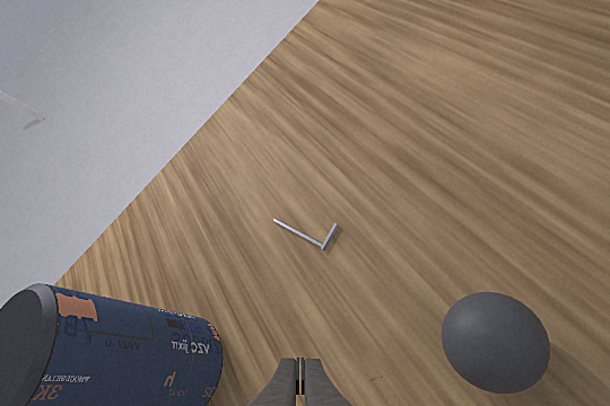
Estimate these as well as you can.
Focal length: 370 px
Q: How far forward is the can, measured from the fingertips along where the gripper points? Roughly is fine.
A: 0.02 meters
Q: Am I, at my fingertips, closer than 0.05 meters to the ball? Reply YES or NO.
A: NO
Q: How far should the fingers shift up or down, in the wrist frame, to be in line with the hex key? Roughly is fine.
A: up: 0.02 meters
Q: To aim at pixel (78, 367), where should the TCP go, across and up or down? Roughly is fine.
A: left: 0.10 meters, then down: 0.01 meters
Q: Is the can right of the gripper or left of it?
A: left
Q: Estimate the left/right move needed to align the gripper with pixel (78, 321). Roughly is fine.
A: left: 0.11 meters
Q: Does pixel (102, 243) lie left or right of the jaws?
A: left
